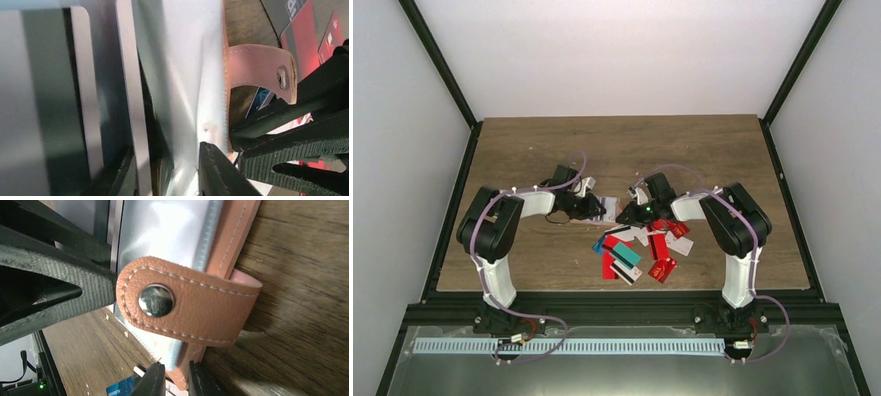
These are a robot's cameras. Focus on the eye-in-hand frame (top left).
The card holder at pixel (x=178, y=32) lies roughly 46 millimetres from the fingertips.
